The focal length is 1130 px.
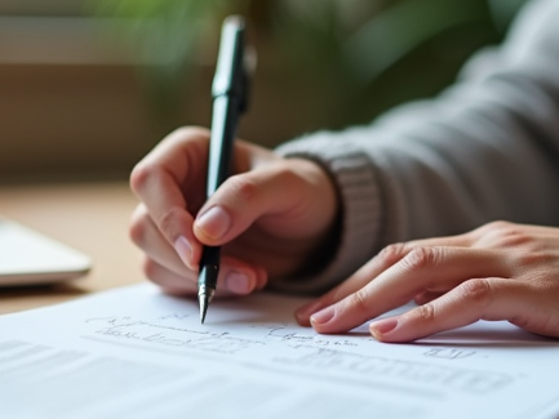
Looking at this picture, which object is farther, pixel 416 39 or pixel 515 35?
pixel 416 39

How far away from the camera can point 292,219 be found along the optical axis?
0.70m

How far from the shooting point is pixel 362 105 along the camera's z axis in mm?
1620

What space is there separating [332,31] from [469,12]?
199mm

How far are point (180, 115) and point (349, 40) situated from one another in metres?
0.30

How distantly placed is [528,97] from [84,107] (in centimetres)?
67

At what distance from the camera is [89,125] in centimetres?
147

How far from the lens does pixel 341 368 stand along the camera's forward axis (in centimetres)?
50

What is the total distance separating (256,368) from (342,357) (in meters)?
0.05

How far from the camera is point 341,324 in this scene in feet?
1.91

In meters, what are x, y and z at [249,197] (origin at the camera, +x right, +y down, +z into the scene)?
(-0.02, -0.01, 0.65)

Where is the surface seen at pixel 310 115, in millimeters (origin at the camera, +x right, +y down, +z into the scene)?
(44, -134, 1620)

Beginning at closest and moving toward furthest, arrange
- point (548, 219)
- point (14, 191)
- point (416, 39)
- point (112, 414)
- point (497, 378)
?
point (112, 414), point (497, 378), point (548, 219), point (14, 191), point (416, 39)

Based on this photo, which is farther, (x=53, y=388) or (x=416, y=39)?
(x=416, y=39)

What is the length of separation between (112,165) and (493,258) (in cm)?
94

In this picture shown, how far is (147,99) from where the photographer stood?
1.50 m

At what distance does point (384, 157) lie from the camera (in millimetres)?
780

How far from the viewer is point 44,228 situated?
96cm

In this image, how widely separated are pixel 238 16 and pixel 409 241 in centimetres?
88

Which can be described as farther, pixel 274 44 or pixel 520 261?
pixel 274 44

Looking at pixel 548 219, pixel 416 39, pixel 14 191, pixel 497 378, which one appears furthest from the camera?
pixel 416 39

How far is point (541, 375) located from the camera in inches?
19.6

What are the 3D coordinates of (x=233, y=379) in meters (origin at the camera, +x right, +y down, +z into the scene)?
(-0.02, 0.07, 0.47)
